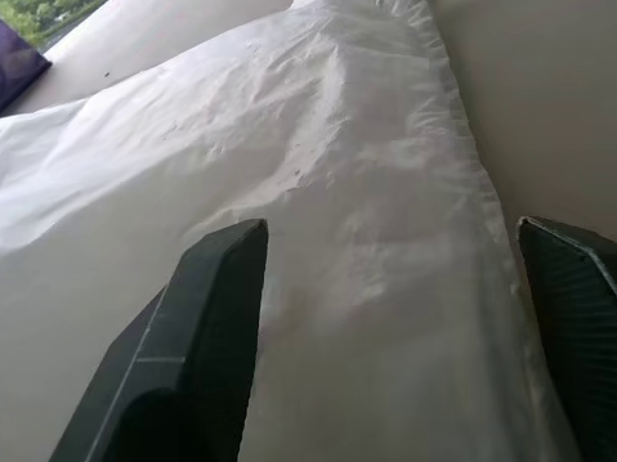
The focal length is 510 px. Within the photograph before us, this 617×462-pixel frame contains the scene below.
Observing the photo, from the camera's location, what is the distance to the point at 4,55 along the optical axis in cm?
43.6

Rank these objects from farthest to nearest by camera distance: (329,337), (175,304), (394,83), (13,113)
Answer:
(13,113), (394,83), (329,337), (175,304)

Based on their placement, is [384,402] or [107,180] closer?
[384,402]

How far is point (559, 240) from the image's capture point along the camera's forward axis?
0.085 meters

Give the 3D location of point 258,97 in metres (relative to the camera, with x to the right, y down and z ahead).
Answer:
(-0.015, -0.041, 0.154)

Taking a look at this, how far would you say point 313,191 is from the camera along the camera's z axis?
0.393 ft

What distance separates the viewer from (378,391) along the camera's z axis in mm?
86

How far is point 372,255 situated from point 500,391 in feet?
0.120

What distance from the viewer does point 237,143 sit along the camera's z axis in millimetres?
145

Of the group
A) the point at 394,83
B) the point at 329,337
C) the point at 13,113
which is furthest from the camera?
the point at 13,113

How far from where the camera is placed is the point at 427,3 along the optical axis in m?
0.167

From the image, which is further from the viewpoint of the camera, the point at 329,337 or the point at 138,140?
the point at 138,140

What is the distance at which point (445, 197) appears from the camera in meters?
0.111

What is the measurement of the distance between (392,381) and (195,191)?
79 mm

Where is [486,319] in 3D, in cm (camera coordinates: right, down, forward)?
(3.1, 1.6, 8.8)

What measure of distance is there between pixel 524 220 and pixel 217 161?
83 mm

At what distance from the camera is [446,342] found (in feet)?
0.283

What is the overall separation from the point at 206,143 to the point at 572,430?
0.377ft

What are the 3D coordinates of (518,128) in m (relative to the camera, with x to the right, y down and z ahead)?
(0.050, -0.024, 0.116)

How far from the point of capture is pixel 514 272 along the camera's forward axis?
9.8 centimetres

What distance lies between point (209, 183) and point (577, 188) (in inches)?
3.58

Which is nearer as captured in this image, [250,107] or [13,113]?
[250,107]
